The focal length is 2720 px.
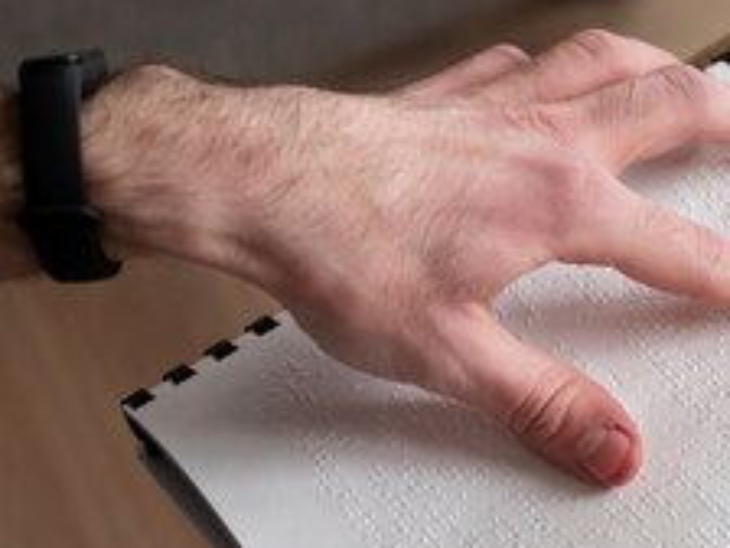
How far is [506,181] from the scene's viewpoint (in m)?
1.01

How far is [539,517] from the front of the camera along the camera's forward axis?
945mm

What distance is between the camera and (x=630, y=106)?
102 cm

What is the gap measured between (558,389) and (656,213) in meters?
0.08

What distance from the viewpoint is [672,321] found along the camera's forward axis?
1000mm

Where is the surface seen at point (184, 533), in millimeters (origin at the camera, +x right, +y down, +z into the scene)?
(-112, 161, 1701)

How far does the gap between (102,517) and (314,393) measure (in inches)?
28.8

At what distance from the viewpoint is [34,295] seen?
72.1 inches

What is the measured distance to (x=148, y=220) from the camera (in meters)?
1.03

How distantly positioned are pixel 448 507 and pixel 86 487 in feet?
2.65

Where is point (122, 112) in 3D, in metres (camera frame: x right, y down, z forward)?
(-0.09, -0.06, 1.04)

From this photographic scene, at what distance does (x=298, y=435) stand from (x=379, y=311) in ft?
0.18

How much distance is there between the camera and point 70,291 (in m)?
1.83

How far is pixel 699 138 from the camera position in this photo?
1031 mm

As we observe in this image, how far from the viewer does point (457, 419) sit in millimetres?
985

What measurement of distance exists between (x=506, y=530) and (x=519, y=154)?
0.50ft

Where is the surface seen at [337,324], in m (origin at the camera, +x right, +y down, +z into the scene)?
(-0.01, 0.02, 1.00)

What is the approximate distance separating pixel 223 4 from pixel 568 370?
2.92ft
